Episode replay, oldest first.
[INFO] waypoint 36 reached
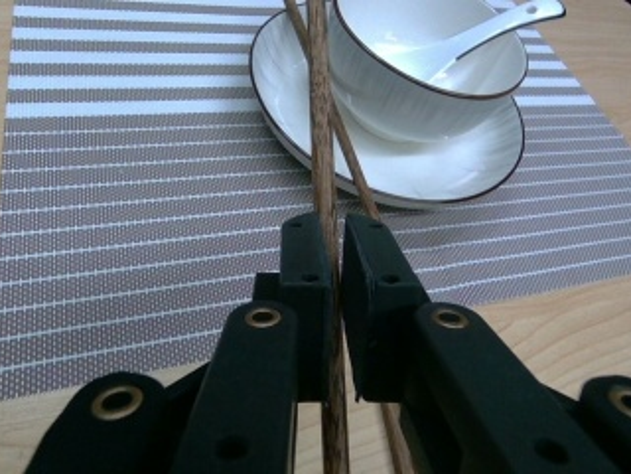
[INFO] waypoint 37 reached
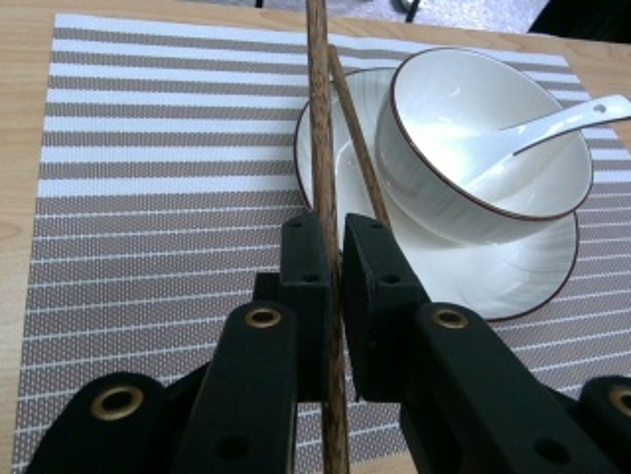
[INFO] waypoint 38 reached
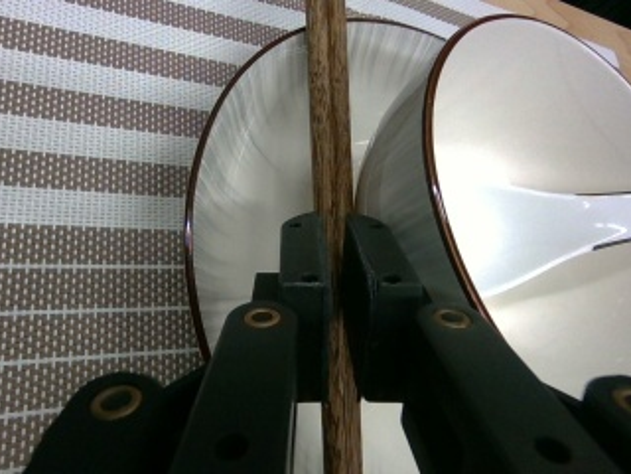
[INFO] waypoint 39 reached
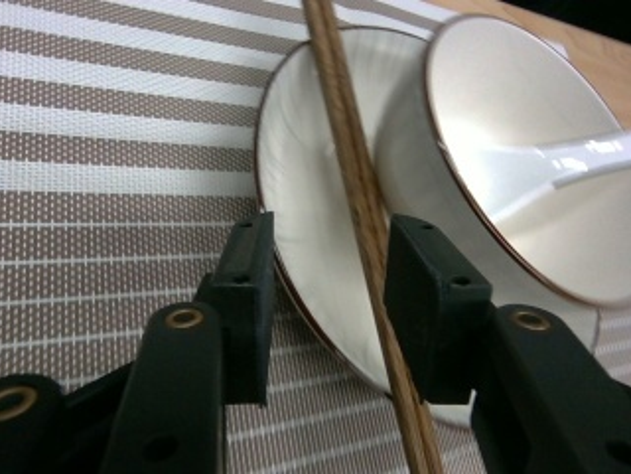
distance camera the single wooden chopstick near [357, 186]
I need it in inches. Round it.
6
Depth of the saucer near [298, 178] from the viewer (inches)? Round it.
7
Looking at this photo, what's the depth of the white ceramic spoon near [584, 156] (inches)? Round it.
7
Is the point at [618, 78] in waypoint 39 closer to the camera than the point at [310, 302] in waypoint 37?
no
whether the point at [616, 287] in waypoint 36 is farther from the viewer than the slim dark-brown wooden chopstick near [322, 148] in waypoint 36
yes
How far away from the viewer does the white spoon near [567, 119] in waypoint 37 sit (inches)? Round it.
10
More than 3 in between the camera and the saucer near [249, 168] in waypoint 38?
yes
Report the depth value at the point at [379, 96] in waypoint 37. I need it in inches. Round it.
12
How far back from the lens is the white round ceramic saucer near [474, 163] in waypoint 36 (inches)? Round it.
11
